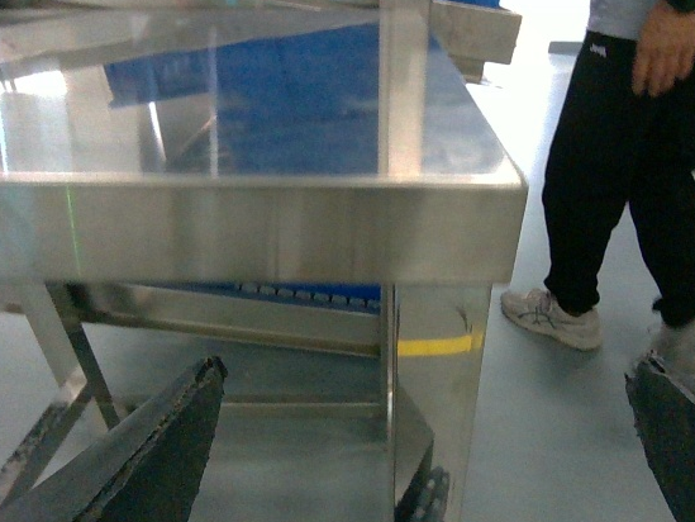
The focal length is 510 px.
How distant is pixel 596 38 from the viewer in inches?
36.13

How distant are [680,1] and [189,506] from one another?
3.198ft

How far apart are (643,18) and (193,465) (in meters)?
1.03

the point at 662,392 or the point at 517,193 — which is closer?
the point at 662,392

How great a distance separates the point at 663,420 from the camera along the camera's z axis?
85 mm

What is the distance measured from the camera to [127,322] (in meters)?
1.01

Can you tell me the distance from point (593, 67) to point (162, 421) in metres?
1.07

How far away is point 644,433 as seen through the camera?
9.2cm

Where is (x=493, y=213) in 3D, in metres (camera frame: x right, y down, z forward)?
(0.061, -0.020, 0.208)

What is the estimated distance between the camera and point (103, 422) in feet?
3.24

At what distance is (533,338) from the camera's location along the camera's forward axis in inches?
51.74

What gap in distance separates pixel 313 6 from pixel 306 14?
108mm

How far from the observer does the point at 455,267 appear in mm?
219

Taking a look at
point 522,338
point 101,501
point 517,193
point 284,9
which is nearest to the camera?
point 101,501

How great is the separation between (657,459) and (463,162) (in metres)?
0.16

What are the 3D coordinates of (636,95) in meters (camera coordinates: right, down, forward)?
(0.538, -0.310, 0.908)

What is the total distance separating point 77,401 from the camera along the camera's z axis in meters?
0.91

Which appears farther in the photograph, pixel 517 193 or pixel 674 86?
pixel 674 86

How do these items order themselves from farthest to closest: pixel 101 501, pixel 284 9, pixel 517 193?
pixel 284 9 > pixel 517 193 > pixel 101 501

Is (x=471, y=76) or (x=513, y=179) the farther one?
(x=471, y=76)

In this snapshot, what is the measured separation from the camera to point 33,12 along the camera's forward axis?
2.282 feet

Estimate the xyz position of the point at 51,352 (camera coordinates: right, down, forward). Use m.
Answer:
(-0.553, 0.172, 0.976)

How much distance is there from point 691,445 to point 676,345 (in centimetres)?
135.7
